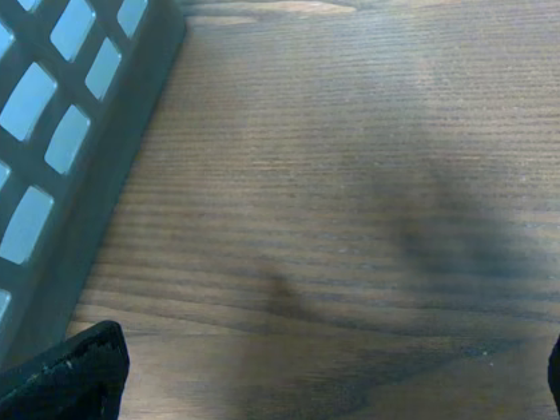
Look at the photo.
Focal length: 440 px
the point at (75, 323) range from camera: 202 millimetres
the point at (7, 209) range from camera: 154 millimetres
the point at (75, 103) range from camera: 178 millimetres
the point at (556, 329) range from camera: 146 millimetres
